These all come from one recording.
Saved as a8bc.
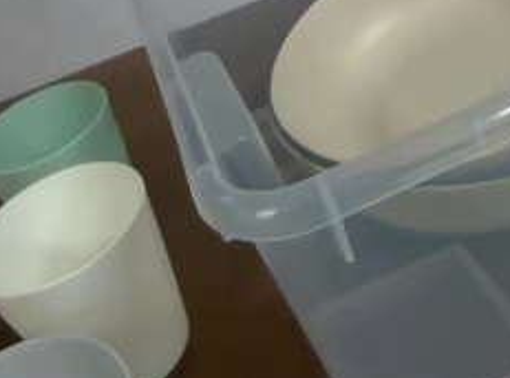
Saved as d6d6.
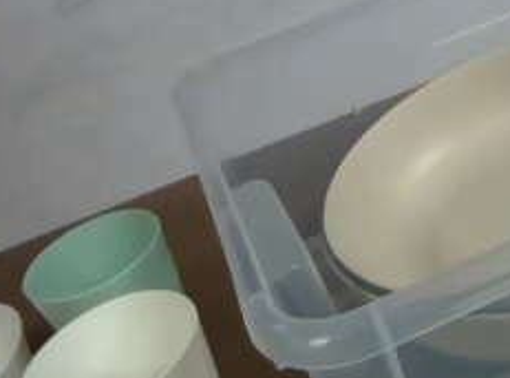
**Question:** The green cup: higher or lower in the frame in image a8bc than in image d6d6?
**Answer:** higher

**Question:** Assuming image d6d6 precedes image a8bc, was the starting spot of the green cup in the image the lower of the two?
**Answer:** yes

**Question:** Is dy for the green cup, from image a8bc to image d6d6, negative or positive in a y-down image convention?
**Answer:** positive

